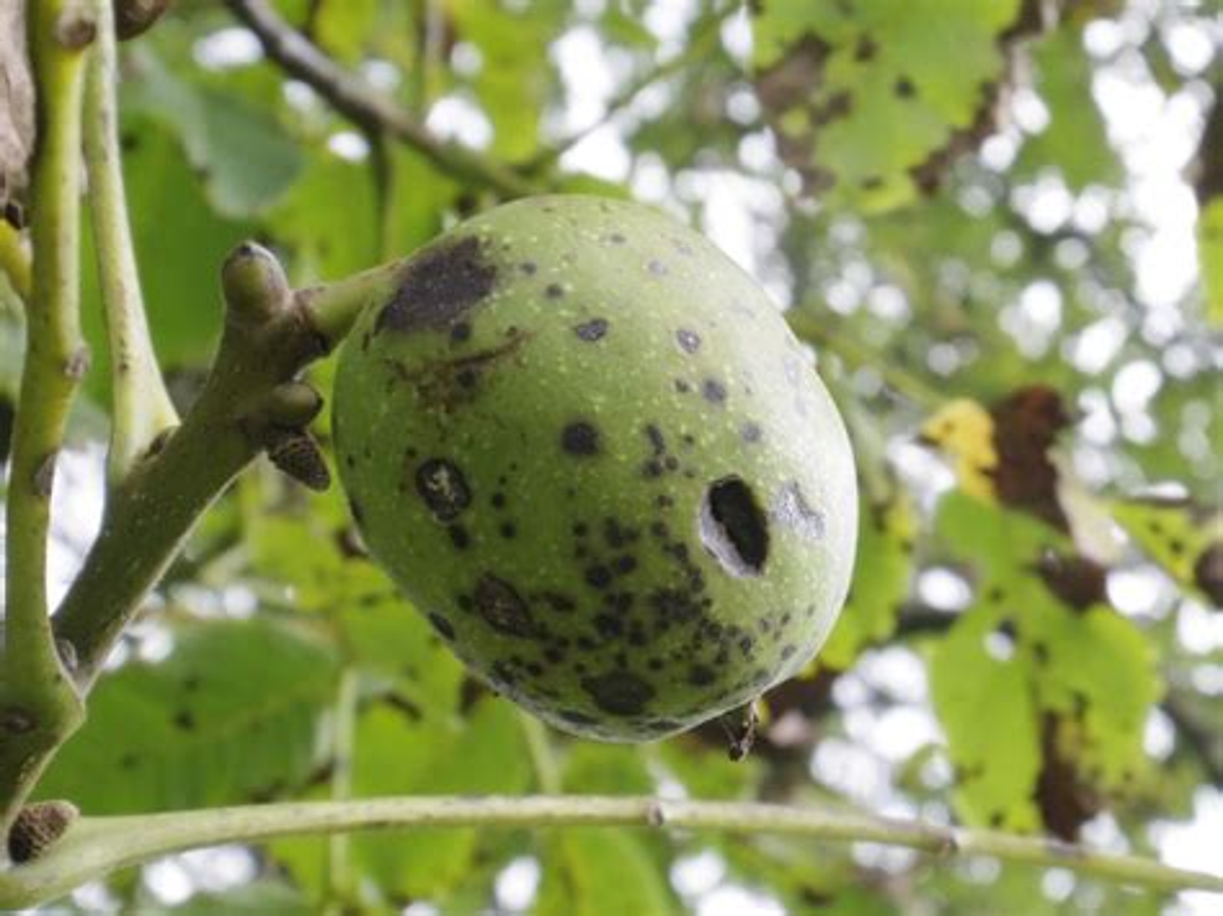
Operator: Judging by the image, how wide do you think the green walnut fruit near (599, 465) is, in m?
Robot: Around 0.046 m, I'd say.
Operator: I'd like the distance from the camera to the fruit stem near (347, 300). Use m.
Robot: Somewhere near 0.245 m.
